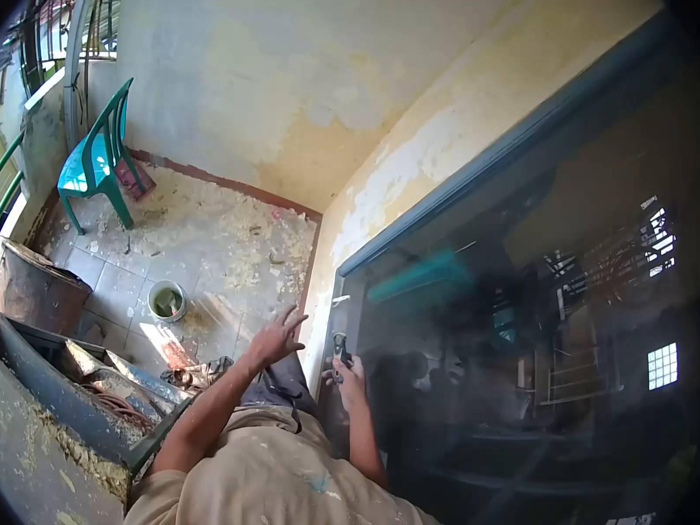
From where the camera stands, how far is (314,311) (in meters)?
1.235

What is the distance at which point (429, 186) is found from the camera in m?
0.707

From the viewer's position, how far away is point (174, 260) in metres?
1.253

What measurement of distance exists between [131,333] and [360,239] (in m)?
1.218

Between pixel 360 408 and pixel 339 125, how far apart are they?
112.5 cm

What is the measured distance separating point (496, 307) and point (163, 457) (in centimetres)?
211.3

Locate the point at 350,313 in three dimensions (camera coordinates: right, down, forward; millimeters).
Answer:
(2, 208, 1090)

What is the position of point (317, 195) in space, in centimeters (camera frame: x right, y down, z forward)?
(-19.3, -40.2, 157.3)

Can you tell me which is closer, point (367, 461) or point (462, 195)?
point (367, 461)

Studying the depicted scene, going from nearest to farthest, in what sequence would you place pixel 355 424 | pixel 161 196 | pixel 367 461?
pixel 367 461 < pixel 355 424 < pixel 161 196

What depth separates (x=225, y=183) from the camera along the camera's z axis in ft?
5.024

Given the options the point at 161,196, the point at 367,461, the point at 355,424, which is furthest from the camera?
the point at 161,196

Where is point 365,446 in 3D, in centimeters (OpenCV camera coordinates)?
(3.0, 33.5, 40.6)

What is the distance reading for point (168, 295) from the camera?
42.45 inches

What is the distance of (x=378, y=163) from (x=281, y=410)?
1.000 metres

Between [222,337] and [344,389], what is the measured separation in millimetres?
983

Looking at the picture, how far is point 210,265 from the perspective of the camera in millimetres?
1346

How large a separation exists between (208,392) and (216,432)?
2.69 inches

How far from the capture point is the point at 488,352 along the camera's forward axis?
183.4 centimetres

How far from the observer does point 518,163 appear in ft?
1.537

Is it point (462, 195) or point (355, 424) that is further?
point (462, 195)

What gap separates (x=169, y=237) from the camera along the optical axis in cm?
127.1
